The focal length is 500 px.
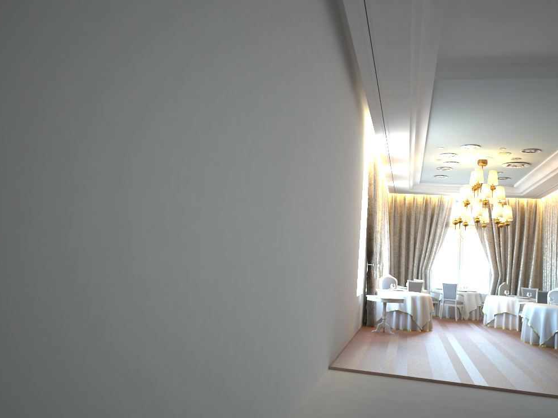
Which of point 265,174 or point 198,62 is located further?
point 265,174

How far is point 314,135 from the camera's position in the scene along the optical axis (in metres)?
5.08

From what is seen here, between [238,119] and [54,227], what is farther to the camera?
[238,119]

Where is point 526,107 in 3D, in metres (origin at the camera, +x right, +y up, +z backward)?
(4.28, 1.76, -8.60)

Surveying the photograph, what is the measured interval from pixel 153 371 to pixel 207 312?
0.55 metres

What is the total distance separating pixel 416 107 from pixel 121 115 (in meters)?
7.42

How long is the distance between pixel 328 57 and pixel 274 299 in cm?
310

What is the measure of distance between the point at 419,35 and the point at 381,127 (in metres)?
3.82

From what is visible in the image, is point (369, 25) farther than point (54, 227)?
Yes

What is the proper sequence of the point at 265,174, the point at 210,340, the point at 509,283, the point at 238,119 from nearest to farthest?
1. the point at 210,340
2. the point at 238,119
3. the point at 265,174
4. the point at 509,283

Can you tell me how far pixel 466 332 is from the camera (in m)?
11.8

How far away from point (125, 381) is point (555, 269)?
1576 centimetres

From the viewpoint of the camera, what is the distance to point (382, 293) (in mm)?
11766

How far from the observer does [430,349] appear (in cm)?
893

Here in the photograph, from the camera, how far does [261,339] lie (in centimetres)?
354

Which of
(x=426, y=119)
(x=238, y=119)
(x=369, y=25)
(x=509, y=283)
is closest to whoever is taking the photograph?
(x=238, y=119)

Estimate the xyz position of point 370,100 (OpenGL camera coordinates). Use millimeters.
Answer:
(1479, 1760, -8053)

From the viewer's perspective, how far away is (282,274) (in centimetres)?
404

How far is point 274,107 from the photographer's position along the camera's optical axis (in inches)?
141

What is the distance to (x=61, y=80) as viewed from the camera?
1421 mm

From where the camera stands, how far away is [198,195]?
2375 mm

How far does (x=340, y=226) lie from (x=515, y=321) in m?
8.62

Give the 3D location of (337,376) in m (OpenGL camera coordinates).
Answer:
(0.75, -2.14, -6.40)
